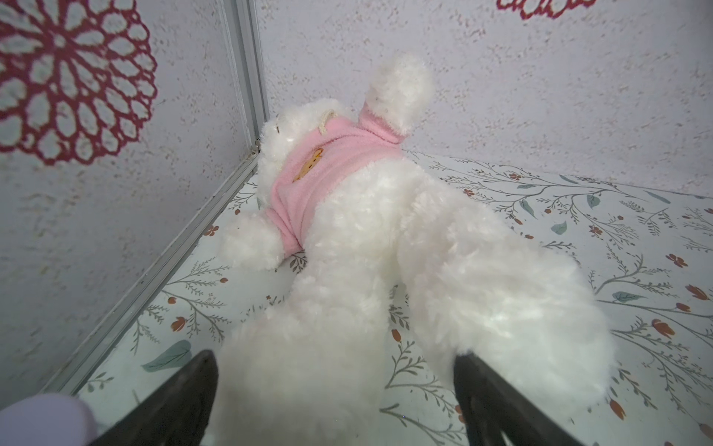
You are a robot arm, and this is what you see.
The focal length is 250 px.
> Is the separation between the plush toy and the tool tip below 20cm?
yes
